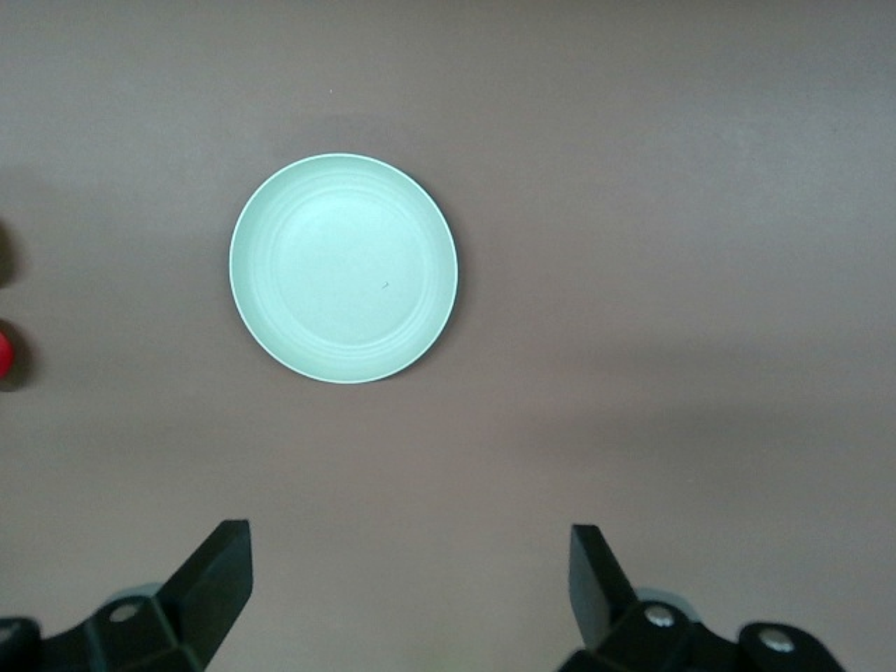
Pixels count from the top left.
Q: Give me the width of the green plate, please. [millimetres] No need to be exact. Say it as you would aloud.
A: Two hundred twenty-five millimetres
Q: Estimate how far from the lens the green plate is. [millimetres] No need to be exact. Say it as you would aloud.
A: Five hundred forty-nine millimetres
